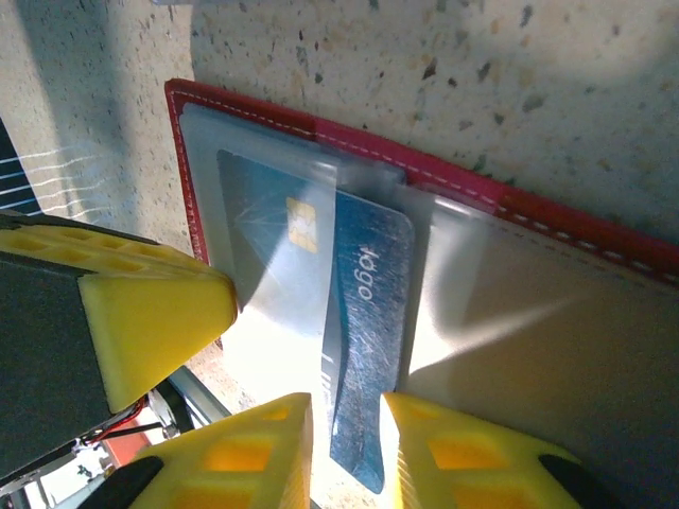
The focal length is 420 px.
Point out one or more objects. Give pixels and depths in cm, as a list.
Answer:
- dark blue credit card (371, 308): 8.4 cm

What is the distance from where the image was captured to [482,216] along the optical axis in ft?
0.203

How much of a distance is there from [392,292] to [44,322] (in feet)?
0.255

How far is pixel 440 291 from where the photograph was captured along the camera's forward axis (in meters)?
0.072

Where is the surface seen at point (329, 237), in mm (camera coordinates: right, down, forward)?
(-2, -4, 84)

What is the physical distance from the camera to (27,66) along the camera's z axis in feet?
0.852

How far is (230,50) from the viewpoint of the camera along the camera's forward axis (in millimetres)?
99

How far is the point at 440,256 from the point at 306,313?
1.73 inches

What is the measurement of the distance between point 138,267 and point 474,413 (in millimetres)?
90

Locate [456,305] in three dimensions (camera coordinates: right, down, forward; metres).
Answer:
(0.020, 0.008, 0.071)

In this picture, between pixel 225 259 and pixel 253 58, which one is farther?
pixel 225 259

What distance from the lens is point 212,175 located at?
0.359ft

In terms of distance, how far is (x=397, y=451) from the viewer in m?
0.072

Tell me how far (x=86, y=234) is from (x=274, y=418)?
3.67 inches

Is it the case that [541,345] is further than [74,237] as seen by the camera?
No

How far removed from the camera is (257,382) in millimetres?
146

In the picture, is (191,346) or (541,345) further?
(191,346)

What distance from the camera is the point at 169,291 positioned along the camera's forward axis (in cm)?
10.5
